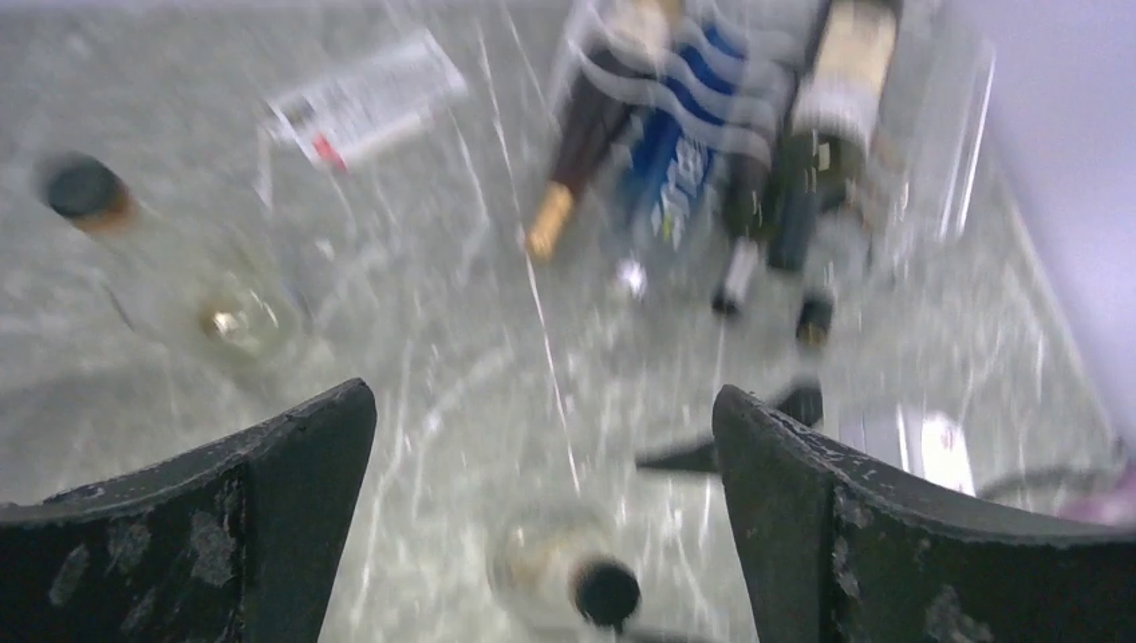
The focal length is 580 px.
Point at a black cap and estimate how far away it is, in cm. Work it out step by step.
Position in the image: (81, 186)
Opposite edges: (61, 215), (100, 163)
Size in the image = sqrt((100 - 61)^2 + (215 - 163)^2) = 65 px
Actual size ≈ 2.8 cm
Depth = focal length * actual size / size in the image = 580 * 2.8 / 65 = 25.0 cm
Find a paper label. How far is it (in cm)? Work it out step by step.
Position in the image: (357, 110)
Opposite edges: (292, 141), (452, 62)
Size in the image = sqrt((452 - 292)^2 + (141 - 62)^2) = 178 px
Actual size ≈ 17.7 cm
Depth = focal length * actual size / size in the image = 580 * 17.7 / 178 = 57.7 cm
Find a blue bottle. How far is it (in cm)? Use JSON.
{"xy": [665, 181], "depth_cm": 51.6}
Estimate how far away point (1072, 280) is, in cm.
68.8
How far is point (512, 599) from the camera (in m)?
0.47
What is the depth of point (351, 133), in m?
0.55
